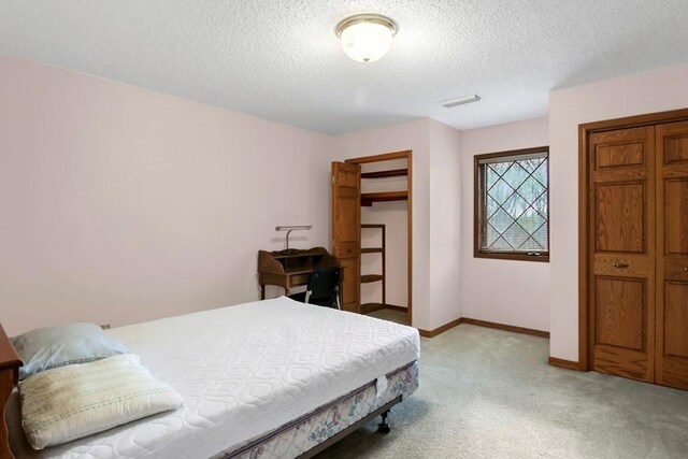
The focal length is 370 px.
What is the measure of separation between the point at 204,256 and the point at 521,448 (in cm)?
290

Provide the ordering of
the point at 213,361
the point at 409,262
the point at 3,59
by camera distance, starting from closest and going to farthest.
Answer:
the point at 213,361, the point at 3,59, the point at 409,262

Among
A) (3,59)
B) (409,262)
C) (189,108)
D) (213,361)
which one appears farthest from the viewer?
(409,262)

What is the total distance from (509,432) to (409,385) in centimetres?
61

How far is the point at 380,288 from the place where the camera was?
5375 mm

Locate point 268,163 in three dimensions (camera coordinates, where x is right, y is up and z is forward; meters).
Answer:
(-0.83, 0.72, 4.07)

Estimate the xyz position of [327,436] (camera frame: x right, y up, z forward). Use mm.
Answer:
(-79, -985, 1763)

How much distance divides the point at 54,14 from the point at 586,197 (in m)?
3.82

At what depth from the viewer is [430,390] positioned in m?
2.72

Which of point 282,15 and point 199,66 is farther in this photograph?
point 199,66

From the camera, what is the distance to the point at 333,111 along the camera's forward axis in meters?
3.75

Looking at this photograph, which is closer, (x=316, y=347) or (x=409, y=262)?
(x=316, y=347)

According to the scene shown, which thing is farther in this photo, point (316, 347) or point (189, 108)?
point (189, 108)

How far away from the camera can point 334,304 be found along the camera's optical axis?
4.07 meters

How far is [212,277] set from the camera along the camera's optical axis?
360cm

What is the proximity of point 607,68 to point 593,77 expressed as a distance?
183 mm

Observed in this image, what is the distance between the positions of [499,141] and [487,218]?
91 centimetres

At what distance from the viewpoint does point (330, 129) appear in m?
4.50

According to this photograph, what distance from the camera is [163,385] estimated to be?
55.9 inches

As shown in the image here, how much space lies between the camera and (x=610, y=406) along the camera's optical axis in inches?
96.3

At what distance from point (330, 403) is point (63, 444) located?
1026 mm

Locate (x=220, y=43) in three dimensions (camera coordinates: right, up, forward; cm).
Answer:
(-78, 118, 236)

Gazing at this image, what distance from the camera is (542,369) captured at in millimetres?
3102
